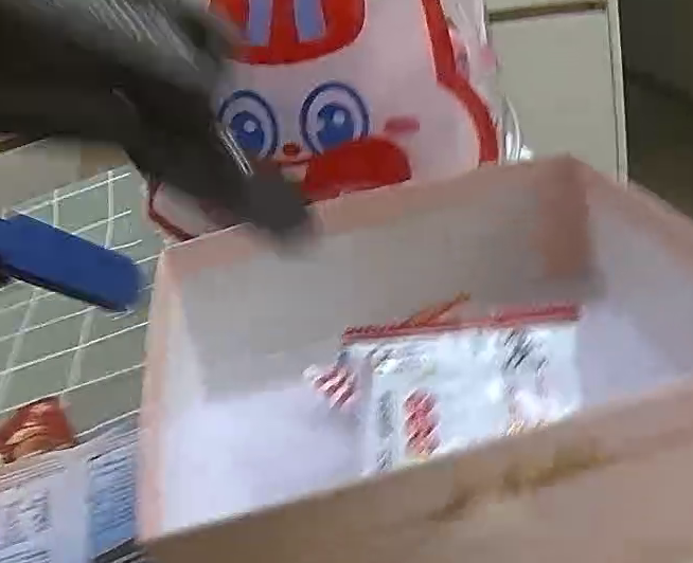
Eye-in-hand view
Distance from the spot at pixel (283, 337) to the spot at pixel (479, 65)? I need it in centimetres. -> 17.8
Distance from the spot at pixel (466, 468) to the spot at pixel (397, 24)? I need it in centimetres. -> 28.2
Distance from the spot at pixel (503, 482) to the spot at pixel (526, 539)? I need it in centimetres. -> 2.1
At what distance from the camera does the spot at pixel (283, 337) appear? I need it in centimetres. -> 37.4
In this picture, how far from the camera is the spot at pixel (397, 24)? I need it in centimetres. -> 40.0
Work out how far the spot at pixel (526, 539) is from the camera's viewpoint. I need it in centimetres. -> 19.4
